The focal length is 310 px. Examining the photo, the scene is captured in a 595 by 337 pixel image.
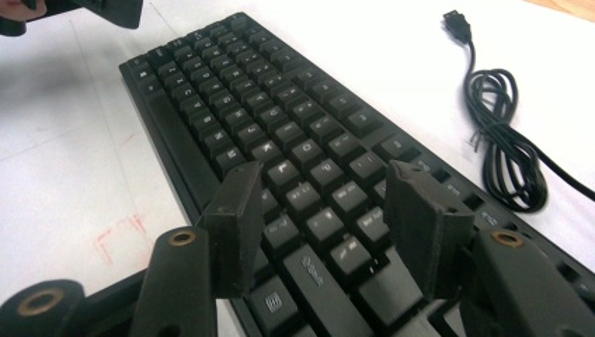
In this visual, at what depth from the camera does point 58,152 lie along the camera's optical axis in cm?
22.4

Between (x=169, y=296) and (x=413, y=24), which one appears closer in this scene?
(x=169, y=296)

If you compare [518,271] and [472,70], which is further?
[472,70]

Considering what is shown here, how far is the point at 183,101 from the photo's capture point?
0.713 feet

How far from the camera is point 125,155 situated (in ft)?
0.709

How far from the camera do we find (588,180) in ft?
0.555

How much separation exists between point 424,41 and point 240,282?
27.1cm

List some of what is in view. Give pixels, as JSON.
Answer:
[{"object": "coiled cable", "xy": [500, 134]}]

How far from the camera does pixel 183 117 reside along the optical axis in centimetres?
21.3

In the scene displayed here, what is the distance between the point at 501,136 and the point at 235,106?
0.165m

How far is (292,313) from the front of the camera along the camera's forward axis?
122mm

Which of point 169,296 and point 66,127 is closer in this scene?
point 169,296

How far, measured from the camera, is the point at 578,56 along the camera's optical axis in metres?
0.237

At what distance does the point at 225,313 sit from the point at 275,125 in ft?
0.355

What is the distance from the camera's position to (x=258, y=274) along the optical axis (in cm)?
13.4

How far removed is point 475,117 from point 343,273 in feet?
0.479

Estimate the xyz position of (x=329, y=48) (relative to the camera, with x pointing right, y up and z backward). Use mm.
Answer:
(29, 108, -274)

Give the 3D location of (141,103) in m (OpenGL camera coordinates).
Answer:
(-0.117, 0.049, -0.229)
